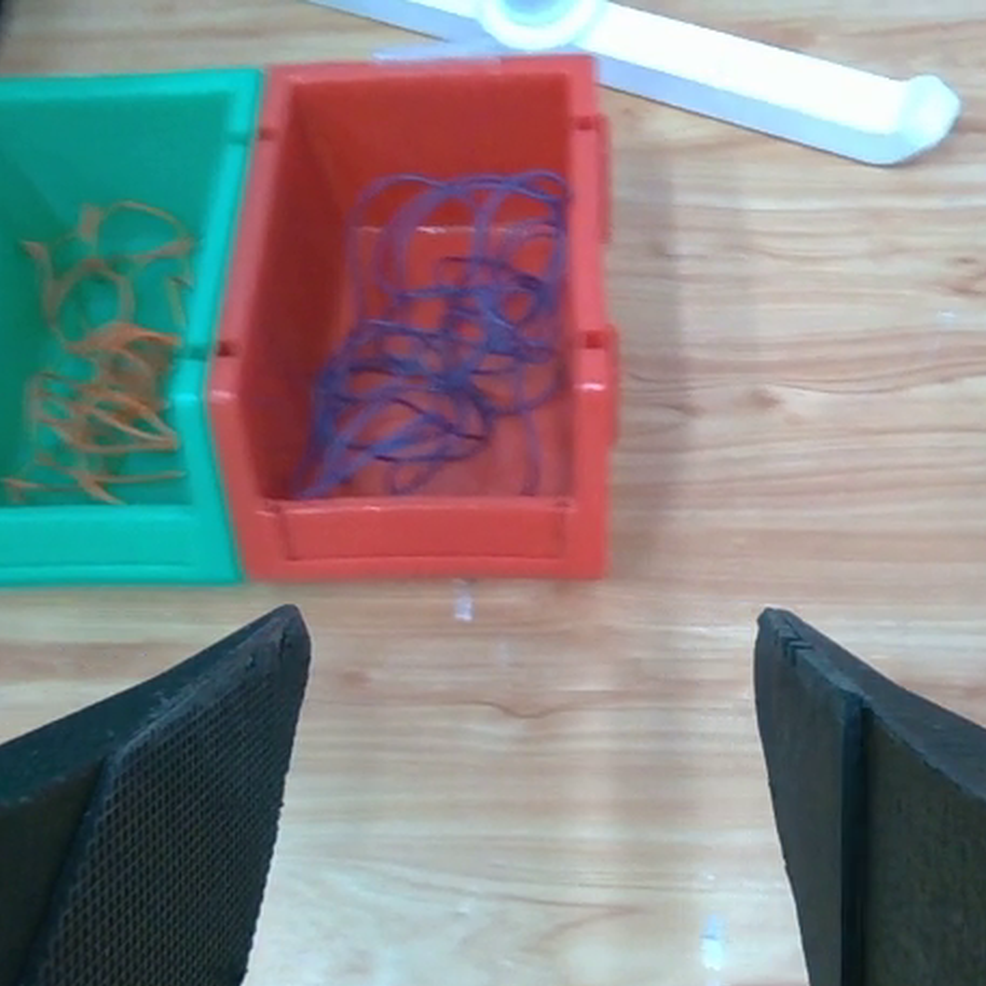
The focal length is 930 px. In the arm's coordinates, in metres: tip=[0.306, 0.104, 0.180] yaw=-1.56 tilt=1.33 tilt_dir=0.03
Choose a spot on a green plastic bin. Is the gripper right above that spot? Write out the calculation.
Green plastic bin: at (42, 149)
Where the gripper would land: (591, 803)
Error right in the picture ≈ -0.206 m
Error up in the picture ≈ 0.232 m
Picture right, in the arm's axes = (cos(yaw), sin(yaw)) = (cos(-1.56), sin(-1.56)) = (0.011, -1.000)
Picture up, in the arm's axes = (-sin(yaw), cos(yaw)) = (1.000, 0.011)
Move = error right × picture right + error up × picture up = -0.206 × (0.011, -1.000) + 0.232 × (1.000, 0.011) = (0.230, 0.209) m
New position = tip + move = (0.306, 0.104) + (0.230, 0.209) = (0.536, 0.313) m
Distance to move = √(0.230² + 0.209²) = 0.311 m
Lined up (within 0.02 m)? 0.311 ≥ 0.02, so no
